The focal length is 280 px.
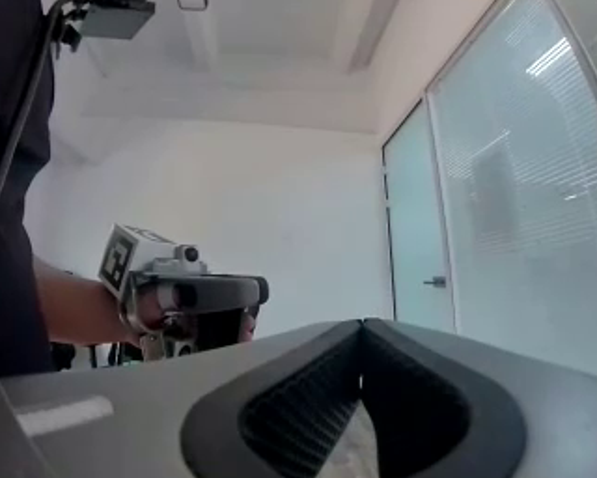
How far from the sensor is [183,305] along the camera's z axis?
0.843 ft

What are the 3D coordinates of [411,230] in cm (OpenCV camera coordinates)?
(79.0, -4.3, 189.3)

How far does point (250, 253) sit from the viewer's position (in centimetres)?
231.2

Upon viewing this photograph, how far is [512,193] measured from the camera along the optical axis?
0.937m

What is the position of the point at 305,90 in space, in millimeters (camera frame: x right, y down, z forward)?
(17, -1431, 2522)

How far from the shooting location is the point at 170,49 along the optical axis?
7.953 feet

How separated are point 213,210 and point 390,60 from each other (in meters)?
1.992

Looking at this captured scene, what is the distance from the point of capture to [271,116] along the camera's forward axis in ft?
8.115

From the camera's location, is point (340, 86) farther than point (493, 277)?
Yes

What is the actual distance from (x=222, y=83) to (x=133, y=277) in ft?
9.089

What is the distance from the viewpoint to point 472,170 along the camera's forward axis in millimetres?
1179

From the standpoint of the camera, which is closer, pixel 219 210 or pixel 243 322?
pixel 243 322

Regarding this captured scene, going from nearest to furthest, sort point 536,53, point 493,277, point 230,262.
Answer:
point 536,53 < point 493,277 < point 230,262

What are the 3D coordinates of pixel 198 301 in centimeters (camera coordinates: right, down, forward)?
(-8.8, 5.6, 25.4)

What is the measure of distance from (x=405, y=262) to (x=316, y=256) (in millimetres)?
713

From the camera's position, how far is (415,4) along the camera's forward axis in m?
1.534

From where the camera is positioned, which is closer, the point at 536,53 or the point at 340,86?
the point at 536,53

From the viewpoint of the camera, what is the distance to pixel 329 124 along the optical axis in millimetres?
2471

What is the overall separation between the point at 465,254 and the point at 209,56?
2677mm

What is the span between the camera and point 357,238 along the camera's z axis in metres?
2.323

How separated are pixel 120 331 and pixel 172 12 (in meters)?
2.821

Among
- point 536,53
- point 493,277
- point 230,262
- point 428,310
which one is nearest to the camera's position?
point 536,53

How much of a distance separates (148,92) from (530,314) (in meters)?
3.365
